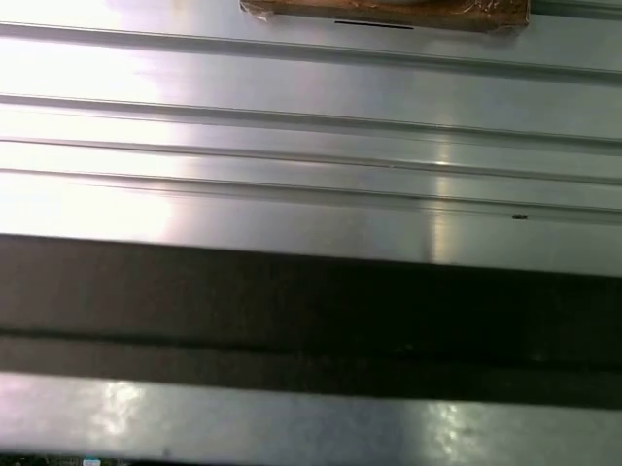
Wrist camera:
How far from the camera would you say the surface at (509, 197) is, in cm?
About 22.0 cm.
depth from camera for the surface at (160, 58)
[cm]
Roughly 21.3 cm.
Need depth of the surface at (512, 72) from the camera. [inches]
Around 8.6 in.
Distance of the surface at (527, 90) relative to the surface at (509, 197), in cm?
The distance is about 6.3 cm.
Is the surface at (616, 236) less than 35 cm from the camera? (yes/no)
yes
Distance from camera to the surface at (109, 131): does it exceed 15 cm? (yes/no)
yes
